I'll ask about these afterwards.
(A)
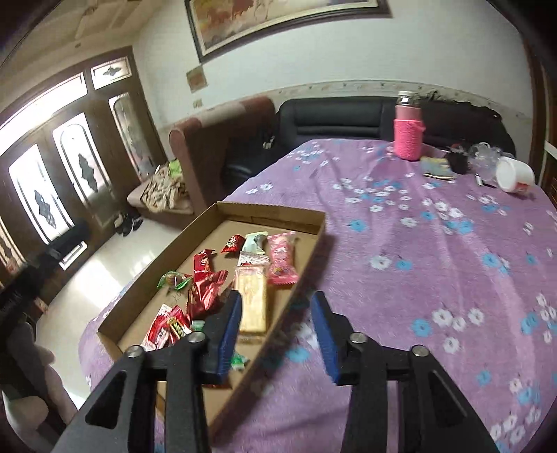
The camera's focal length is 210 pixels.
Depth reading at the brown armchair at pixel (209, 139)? roughly 1249 millimeters
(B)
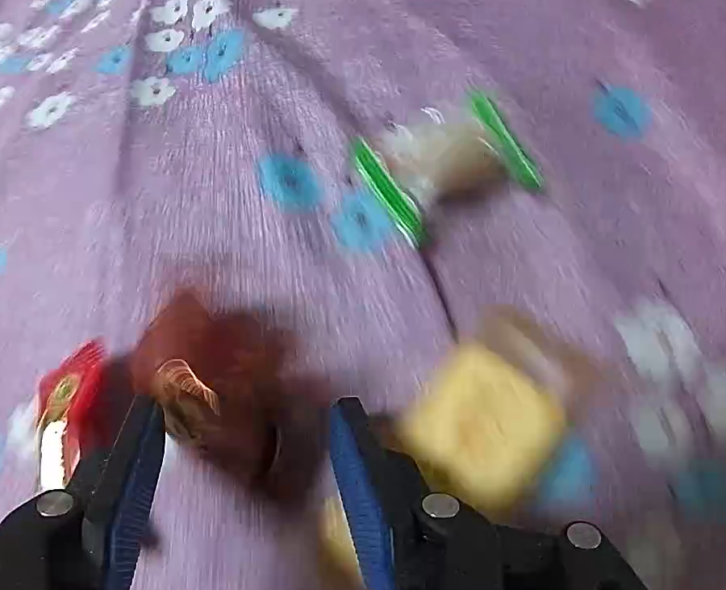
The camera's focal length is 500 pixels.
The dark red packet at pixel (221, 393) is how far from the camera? roughly 124 millimeters
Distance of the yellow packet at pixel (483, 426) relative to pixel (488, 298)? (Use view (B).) roughly 39 millimeters
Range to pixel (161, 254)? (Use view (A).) roughly 296 millimeters
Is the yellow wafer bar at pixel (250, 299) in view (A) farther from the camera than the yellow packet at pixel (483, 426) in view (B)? yes
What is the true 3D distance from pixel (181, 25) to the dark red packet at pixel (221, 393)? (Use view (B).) roughly 188 millimeters
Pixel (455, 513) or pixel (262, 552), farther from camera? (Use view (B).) pixel (262, 552)
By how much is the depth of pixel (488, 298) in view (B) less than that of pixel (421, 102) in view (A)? 822 millimeters
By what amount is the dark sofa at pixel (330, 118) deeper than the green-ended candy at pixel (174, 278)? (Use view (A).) roughly 1054 millimeters
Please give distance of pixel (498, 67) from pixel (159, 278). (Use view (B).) roughly 151 millimeters
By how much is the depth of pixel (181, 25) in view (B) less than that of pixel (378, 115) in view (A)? 921 millimeters
